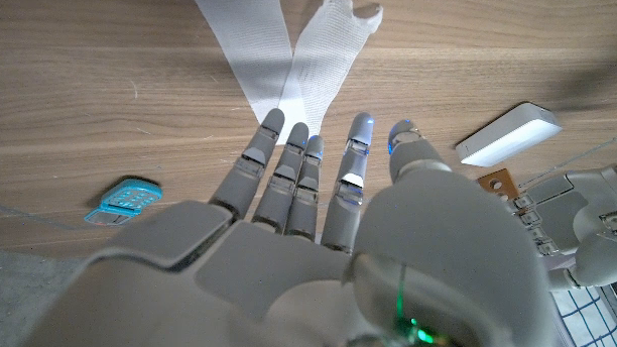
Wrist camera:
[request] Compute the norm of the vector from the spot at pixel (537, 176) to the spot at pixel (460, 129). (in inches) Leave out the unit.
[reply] 14.6
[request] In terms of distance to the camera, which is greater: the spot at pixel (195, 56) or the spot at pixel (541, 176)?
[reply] spot at pixel (541, 176)
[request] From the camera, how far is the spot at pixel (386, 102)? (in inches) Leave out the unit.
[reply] 9.7
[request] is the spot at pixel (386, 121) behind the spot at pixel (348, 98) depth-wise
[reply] yes
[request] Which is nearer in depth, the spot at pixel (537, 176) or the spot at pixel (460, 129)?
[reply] spot at pixel (460, 129)
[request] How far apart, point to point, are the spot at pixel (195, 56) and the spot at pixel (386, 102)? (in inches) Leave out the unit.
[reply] 7.4
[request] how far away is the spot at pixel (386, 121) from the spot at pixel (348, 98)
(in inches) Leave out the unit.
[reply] 2.7
